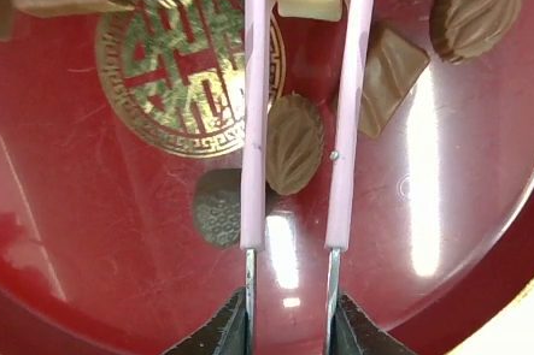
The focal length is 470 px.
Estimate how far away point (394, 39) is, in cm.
15.2
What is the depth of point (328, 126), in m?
0.178
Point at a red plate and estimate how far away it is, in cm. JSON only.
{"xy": [54, 246], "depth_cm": 20.7}
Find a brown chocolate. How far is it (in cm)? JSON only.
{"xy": [477, 5], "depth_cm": 14.7}
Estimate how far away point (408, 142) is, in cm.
18.0
